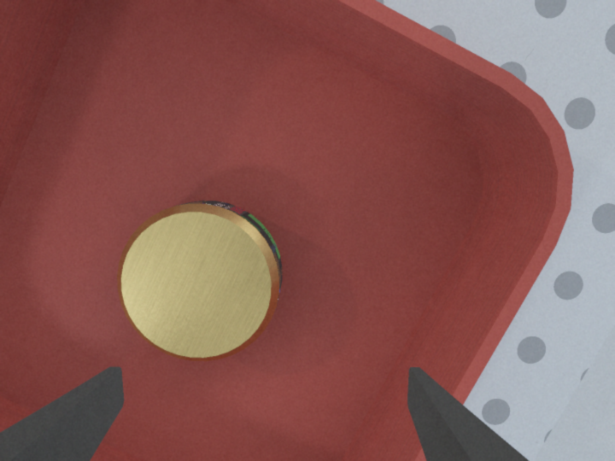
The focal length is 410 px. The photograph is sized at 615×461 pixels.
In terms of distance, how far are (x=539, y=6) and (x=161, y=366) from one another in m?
0.304

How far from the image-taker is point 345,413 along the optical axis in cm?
26.0

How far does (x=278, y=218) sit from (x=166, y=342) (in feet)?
0.299

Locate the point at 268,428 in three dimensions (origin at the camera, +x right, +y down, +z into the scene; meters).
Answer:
(-0.024, 0.125, 0.261)

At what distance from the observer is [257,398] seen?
0.258 meters

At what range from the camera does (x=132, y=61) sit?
23.1 centimetres

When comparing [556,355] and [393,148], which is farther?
[556,355]

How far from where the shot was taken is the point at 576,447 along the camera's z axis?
268 mm

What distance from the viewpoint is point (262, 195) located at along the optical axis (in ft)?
0.792

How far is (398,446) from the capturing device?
8.05 inches

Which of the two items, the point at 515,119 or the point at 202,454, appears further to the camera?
the point at 202,454

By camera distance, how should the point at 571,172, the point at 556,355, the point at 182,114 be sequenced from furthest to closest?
the point at 556,355
the point at 182,114
the point at 571,172

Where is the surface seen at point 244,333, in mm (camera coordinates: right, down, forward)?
(-33, 54, 216)

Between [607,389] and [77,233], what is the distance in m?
0.342

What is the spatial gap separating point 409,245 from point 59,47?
0.226 m

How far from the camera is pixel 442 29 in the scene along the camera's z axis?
0.233 metres

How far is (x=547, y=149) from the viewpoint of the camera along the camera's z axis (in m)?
0.171
